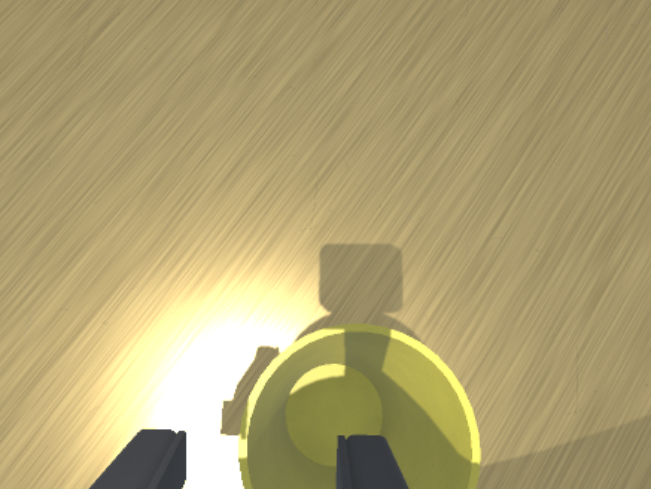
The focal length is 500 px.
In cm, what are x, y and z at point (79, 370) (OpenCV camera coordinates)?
(-14.3, 7.3, 28.4)

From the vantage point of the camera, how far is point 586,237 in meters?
0.32

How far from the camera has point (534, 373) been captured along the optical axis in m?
0.30

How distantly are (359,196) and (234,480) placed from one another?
18.3cm

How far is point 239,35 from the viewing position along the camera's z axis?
13.36 inches

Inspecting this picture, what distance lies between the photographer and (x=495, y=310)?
30.9cm

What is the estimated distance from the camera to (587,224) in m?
0.33

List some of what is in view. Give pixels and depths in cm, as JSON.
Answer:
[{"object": "cup", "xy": [356, 401], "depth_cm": 28.7}]

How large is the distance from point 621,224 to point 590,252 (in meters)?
0.03

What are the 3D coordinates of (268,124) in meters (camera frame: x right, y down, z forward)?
(-0.038, -0.079, 0.326)

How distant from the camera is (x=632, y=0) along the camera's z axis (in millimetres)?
367

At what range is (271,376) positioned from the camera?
18.7cm

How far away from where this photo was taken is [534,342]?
0.31m

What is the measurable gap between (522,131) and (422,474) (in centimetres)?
23.0
